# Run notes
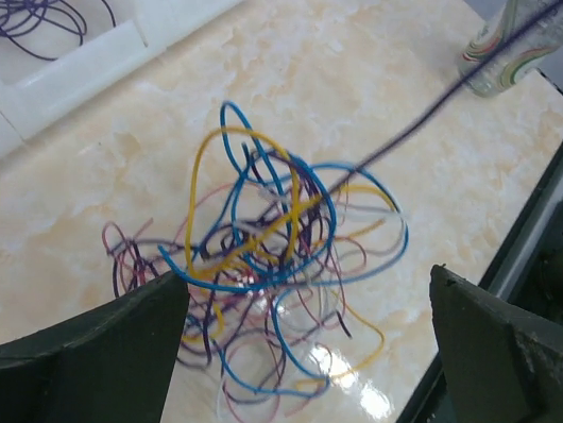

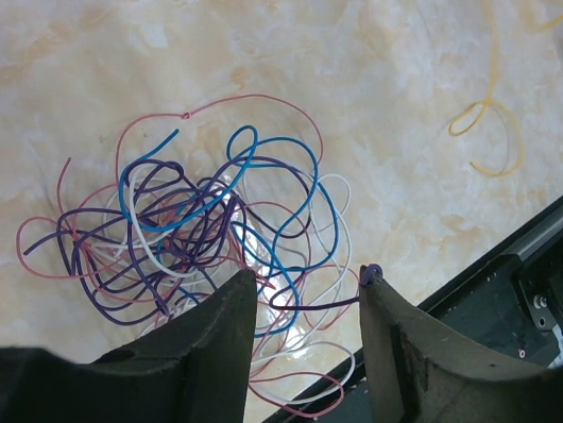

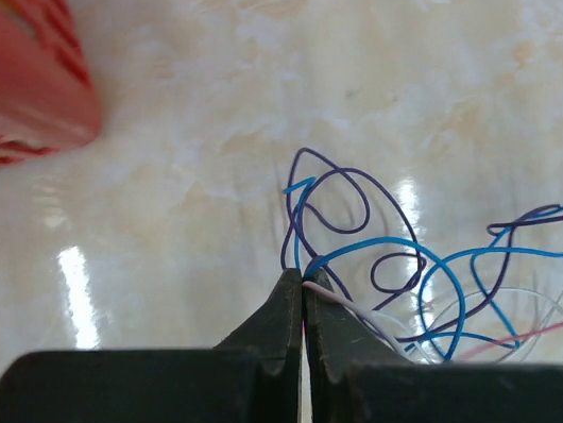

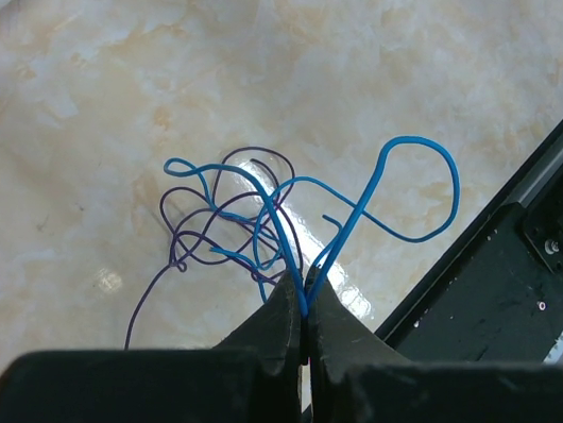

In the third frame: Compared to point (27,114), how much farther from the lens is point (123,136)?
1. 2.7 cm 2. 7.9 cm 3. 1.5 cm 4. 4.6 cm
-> 2
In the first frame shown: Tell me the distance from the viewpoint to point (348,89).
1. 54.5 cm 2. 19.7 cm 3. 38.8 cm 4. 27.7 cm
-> 3
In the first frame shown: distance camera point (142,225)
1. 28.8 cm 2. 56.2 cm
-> 1
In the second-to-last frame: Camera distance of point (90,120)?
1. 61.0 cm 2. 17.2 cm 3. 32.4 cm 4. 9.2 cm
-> 2
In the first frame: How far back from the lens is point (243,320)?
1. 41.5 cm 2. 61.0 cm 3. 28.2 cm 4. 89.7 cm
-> 3
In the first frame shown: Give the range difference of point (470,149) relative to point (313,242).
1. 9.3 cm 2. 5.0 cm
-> 1
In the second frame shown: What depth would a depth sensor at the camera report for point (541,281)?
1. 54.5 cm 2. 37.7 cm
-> 2
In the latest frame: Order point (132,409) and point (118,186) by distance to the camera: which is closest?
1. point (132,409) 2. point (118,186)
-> 1
